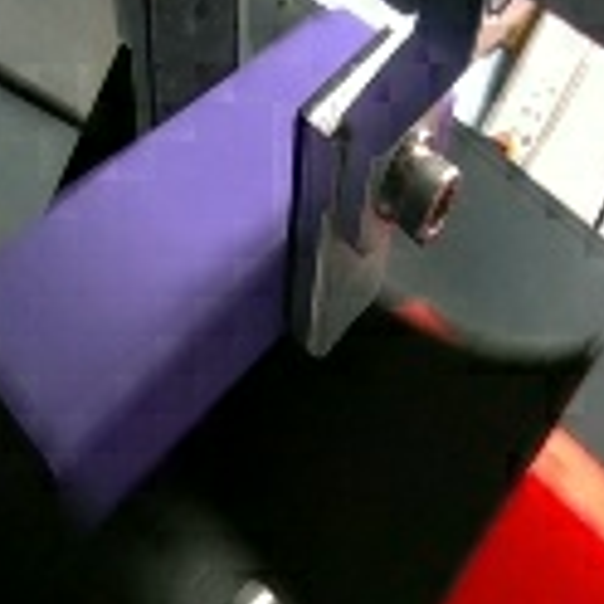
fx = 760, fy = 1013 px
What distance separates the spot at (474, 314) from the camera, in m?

The spot at (474, 314) sits about 0.58 m away.

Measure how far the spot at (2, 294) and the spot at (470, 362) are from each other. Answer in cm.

9 cm or so.

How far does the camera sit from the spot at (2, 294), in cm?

11 cm or so.

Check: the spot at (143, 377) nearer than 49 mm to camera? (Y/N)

N.

